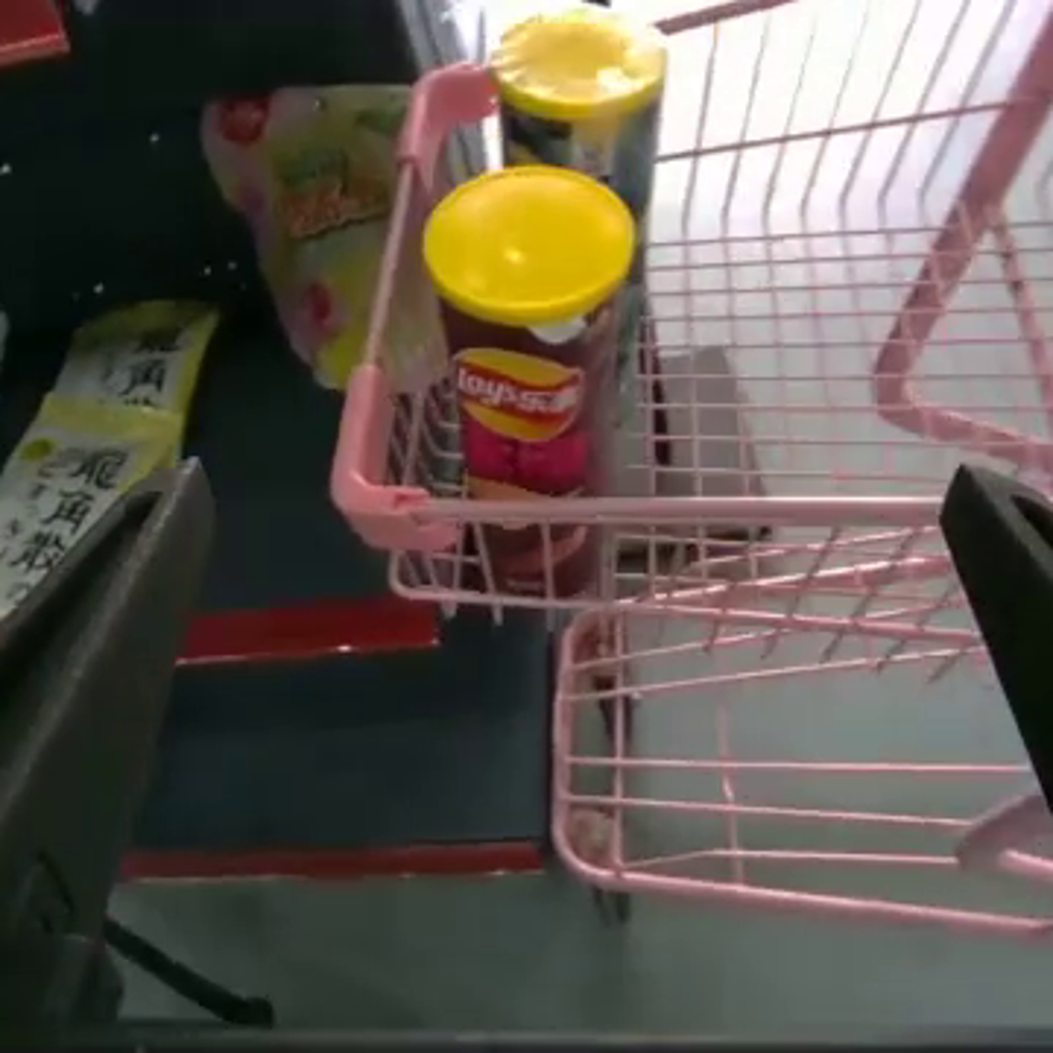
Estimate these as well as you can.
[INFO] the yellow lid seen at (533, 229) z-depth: 31.3 cm
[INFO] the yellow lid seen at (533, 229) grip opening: 6.8 cm
